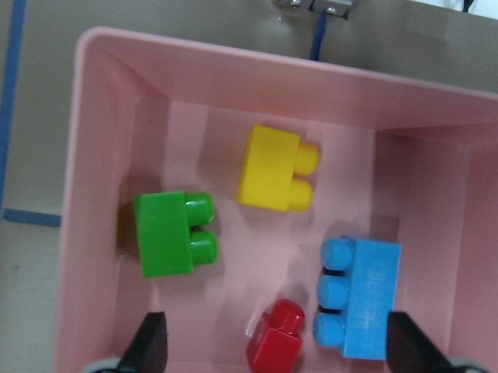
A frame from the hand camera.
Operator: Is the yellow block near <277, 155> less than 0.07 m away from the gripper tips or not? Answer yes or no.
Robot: No
